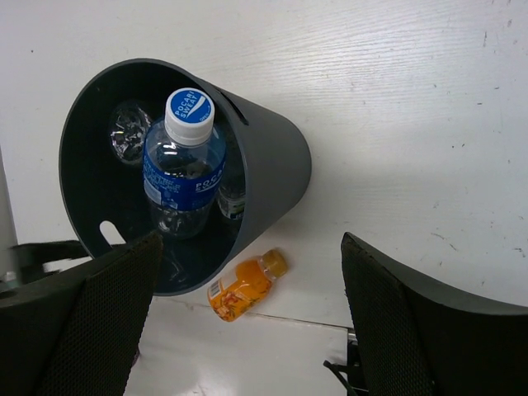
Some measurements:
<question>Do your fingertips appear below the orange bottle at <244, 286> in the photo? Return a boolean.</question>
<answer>False.</answer>
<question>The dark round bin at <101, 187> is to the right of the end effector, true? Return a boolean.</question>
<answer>False</answer>
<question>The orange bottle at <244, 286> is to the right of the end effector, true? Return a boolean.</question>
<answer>False</answer>
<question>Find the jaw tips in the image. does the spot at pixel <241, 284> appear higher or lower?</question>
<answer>Lower.</answer>
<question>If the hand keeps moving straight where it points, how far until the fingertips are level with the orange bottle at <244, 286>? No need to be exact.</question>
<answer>About 12 centimetres.</answer>
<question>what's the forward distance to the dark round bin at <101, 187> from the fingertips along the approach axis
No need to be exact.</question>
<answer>About 15 centimetres.</answer>
